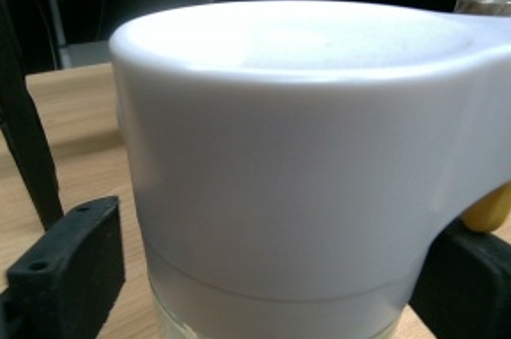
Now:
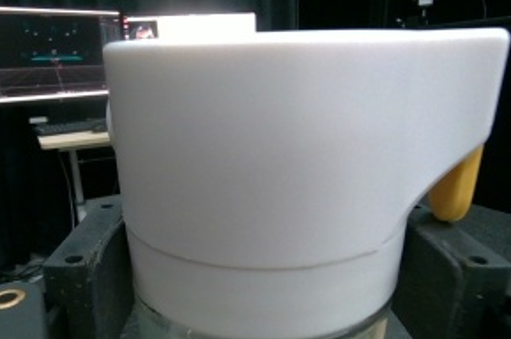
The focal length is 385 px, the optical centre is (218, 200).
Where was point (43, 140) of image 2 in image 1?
out of view
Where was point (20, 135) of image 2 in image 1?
out of view
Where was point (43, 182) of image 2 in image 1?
[21, 28]
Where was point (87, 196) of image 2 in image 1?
[70, 41]
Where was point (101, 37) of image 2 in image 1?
out of view
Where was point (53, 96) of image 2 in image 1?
out of view
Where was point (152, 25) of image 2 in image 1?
out of view
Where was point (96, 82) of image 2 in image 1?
out of view
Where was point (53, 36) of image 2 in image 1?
out of view
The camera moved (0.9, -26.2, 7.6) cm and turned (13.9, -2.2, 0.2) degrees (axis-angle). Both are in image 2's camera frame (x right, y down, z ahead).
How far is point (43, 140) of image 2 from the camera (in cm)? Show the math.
In image 1: out of view, so can't triangulate
Depth by eye: about 132.5 cm
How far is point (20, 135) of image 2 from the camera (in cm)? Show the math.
In image 1: out of view, so can't triangulate
Depth by eye: about 178.1 cm
